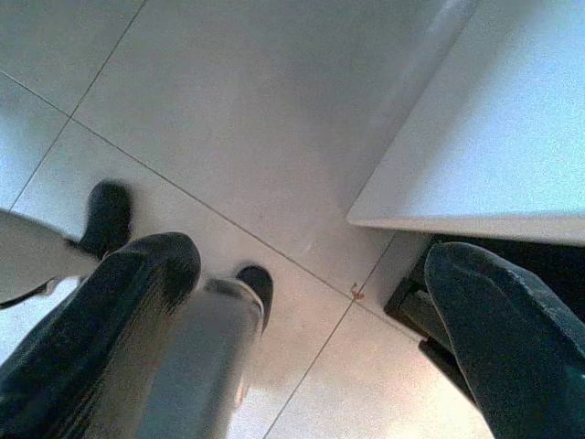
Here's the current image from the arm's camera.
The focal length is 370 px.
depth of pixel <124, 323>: 63 mm
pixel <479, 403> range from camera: 79 mm
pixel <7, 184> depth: 604 mm
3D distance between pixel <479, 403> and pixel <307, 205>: 541 mm
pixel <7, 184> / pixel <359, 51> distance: 613 mm
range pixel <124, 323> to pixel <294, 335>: 604 mm
